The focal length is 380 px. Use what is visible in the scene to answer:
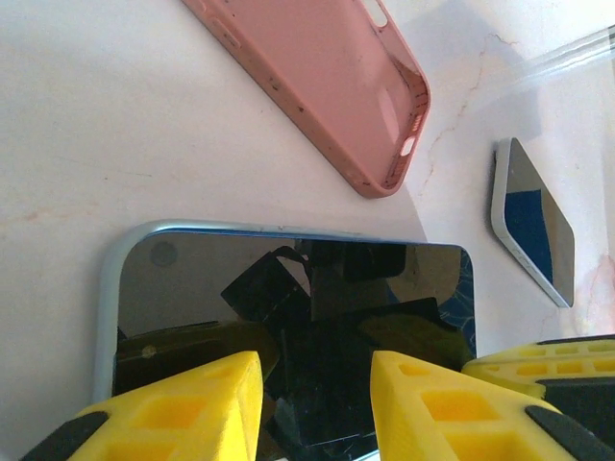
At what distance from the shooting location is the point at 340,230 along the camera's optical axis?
143 mm

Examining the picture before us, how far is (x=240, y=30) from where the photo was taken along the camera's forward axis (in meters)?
0.112

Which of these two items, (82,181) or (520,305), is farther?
(520,305)

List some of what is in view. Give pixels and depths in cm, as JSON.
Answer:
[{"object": "phone", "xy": [288, 278], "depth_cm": 11.3}, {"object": "pink case", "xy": [327, 86], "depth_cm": 14.5}]

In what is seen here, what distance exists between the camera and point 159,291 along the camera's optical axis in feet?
0.293

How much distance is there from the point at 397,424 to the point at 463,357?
0.348ft

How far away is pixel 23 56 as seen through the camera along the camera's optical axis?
0.083 m

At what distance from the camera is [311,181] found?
0.447 ft

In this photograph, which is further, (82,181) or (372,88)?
(372,88)

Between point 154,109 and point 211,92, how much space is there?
0.020 meters

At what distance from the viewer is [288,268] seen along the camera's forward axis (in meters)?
0.114

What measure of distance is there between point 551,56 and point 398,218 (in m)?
0.325

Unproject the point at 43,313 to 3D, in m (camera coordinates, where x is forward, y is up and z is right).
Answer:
(0.080, -0.018, -0.057)

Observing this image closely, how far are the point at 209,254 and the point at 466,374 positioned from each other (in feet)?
0.387

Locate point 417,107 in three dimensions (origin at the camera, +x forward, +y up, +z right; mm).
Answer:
(184, 60, 54)

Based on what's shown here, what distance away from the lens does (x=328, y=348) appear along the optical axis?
11.9 cm

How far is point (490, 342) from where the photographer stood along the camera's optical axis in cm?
21.3

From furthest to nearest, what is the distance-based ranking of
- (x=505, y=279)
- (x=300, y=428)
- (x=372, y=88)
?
(x=505, y=279) → (x=372, y=88) → (x=300, y=428)
